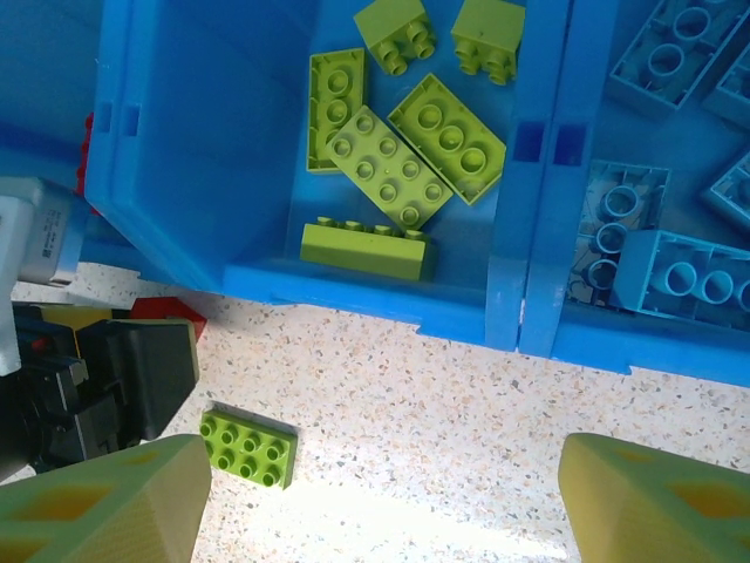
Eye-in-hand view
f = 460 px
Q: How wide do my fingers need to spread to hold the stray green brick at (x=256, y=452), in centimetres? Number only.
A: 3.2
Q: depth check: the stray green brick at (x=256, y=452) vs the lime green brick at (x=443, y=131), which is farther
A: stray green brick
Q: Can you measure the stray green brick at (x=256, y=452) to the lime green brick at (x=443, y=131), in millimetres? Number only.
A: 210
